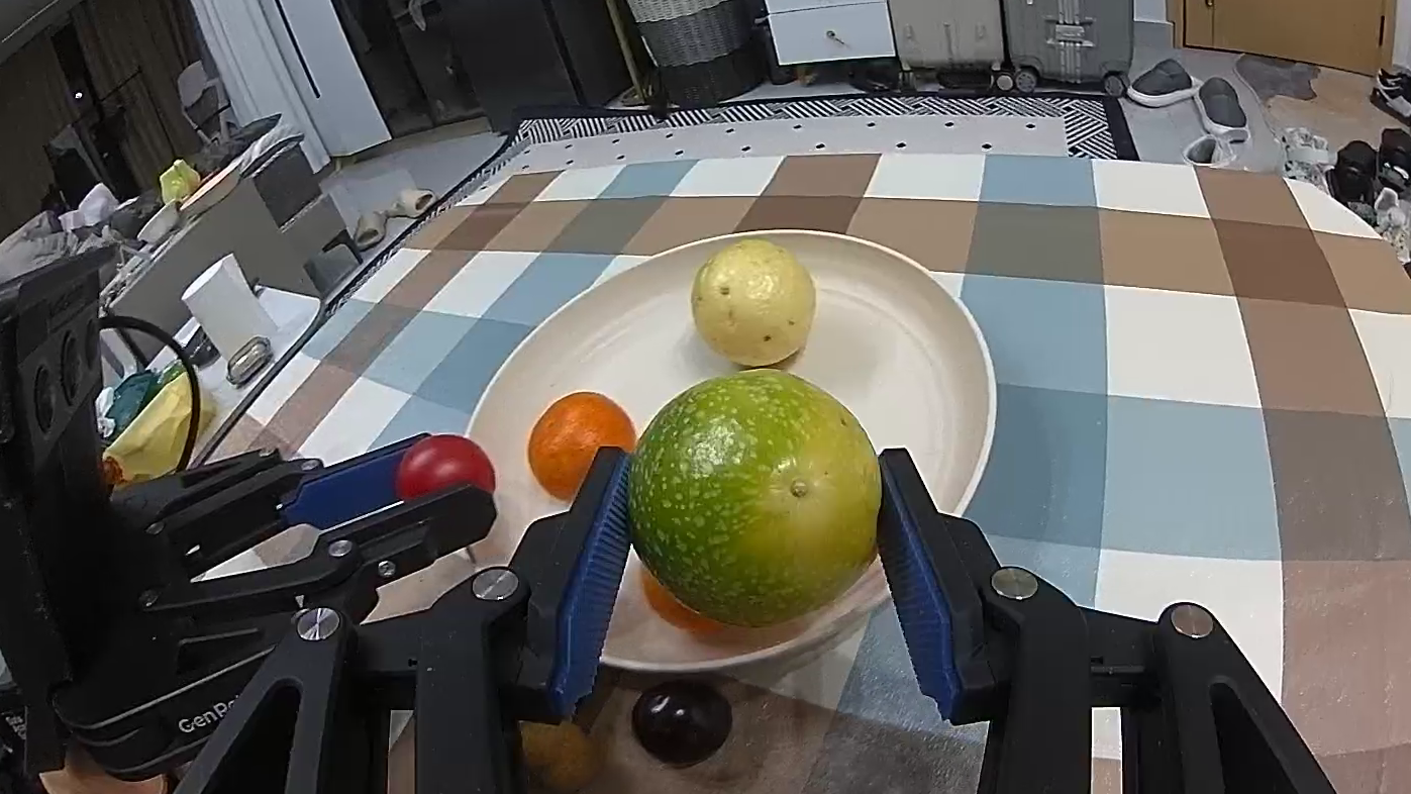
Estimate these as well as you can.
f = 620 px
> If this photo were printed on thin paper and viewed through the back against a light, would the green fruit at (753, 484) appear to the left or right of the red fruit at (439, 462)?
Left
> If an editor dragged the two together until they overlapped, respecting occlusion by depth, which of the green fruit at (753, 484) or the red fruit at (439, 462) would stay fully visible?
The green fruit
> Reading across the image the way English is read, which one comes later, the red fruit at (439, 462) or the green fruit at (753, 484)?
The green fruit
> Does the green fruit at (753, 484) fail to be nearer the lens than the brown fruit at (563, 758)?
No
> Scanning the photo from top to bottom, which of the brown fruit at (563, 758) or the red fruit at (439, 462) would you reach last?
The brown fruit
